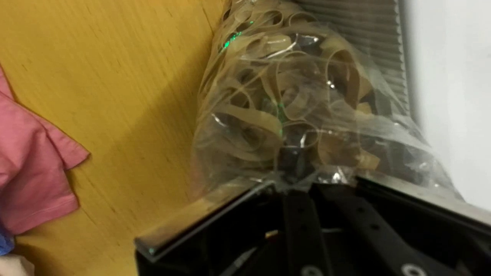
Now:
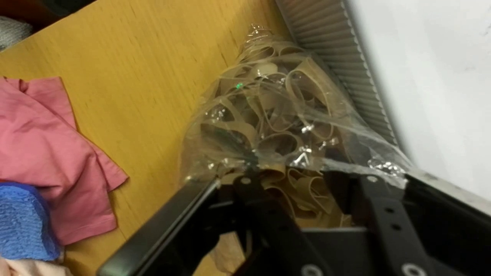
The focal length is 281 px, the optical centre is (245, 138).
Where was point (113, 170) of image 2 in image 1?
[70, 147]
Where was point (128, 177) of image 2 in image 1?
[89, 153]
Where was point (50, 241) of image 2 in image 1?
[0, 236]
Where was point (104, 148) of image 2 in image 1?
[54, 122]
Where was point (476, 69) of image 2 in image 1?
out of view
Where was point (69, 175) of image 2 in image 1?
[14, 159]
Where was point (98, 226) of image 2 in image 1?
[57, 209]
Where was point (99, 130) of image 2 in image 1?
[45, 99]
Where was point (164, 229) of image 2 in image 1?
on the gripper
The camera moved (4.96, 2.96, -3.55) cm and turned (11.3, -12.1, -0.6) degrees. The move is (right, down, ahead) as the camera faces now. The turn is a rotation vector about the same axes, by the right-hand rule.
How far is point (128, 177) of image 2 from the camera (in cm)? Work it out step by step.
Same point in image 1: (89, 153)
Lens distortion: small
Corrected for the turn = (89, 153) rotated by (-11.3, 12.1, 0.6) degrees = (156, 205)
Disparity in x = 156 − 128 = 28 px
Pixels from centre = 156 − 245 = -89 px
Depth = (focal length × move right − pixels from centre × move ahead) / disparity = (281 × 4.96 − (-89) × (-3.55)) / 28 = (1393.76 − 315.95) / 28 = 1077.81 / 28 = 38.5 cm
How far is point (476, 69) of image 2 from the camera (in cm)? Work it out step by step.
Same point in image 1: out of view, so can't triangulate
Depth by eye ≈ 19.4 cm
